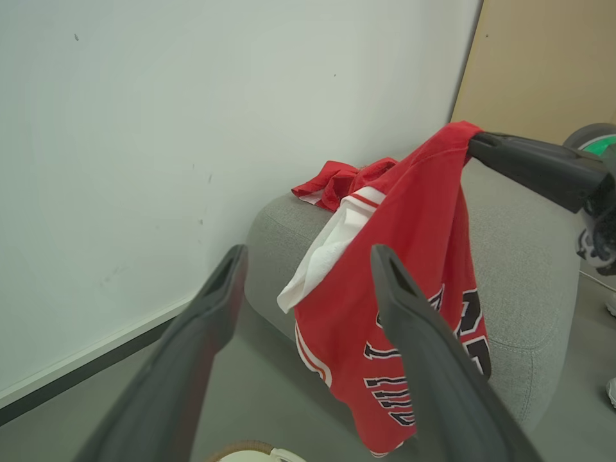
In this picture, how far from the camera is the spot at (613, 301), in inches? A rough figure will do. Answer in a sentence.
The depth of the spot at (613, 301) is 36 in.
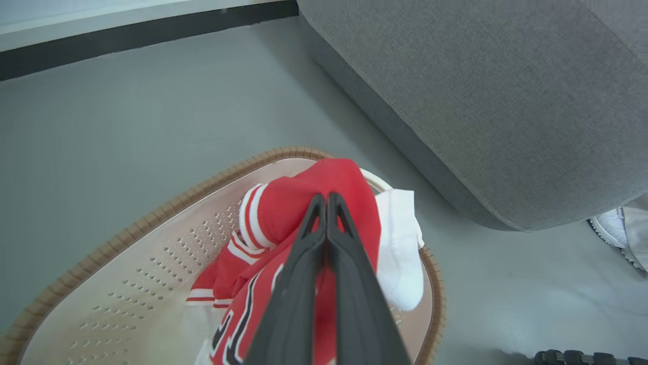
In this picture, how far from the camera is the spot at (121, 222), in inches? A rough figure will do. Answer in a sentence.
The depth of the spot at (121, 222) is 11 in.
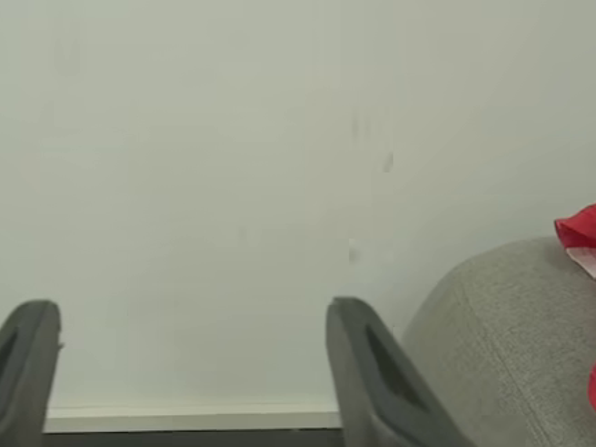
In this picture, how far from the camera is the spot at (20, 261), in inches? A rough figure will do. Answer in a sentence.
The depth of the spot at (20, 261) is 24 in.
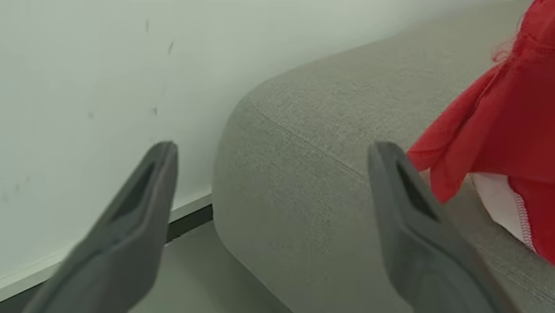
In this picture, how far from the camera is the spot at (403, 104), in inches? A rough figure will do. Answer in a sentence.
The depth of the spot at (403, 104) is 22 in.
